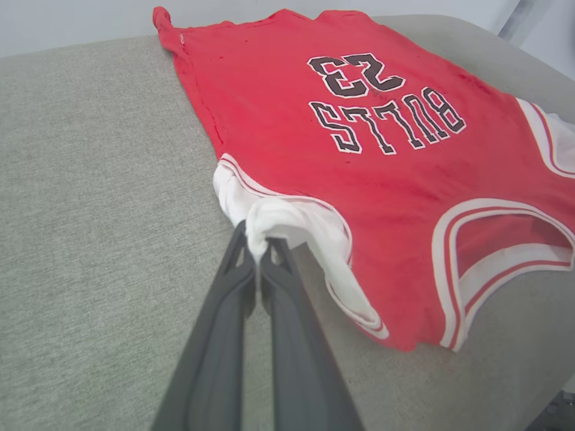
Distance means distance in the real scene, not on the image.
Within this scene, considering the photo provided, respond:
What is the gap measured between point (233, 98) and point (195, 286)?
18.2 centimetres

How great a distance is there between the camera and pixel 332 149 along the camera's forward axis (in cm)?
24.8

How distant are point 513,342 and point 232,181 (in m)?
0.214

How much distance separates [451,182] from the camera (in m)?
0.251

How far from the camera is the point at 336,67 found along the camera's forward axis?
0.328m

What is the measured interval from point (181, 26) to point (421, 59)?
420 millimetres

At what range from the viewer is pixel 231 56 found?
315 millimetres

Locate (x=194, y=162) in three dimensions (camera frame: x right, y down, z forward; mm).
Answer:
(-71, -40, 218)

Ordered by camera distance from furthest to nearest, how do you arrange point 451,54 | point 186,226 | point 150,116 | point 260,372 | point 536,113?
1. point 451,54
2. point 536,113
3. point 150,116
4. point 186,226
5. point 260,372

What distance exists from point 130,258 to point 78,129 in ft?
0.424

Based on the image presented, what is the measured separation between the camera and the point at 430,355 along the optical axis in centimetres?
18.1

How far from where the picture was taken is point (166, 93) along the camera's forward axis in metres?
0.263

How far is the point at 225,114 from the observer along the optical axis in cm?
25.4

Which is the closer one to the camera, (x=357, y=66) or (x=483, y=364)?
(x=483, y=364)

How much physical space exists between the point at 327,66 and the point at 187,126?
182mm

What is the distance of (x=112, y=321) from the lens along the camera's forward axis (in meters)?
0.153

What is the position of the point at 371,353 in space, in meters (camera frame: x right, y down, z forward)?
(0.049, 0.081, 0.176)

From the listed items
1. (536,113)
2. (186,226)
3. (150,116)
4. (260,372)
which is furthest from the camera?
(536,113)

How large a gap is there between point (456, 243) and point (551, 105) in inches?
13.45

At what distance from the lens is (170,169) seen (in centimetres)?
21.1

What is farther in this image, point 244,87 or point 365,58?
point 365,58

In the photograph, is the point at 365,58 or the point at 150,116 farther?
the point at 365,58

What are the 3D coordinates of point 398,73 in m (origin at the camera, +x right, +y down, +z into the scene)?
(0.127, -0.164, 0.337)
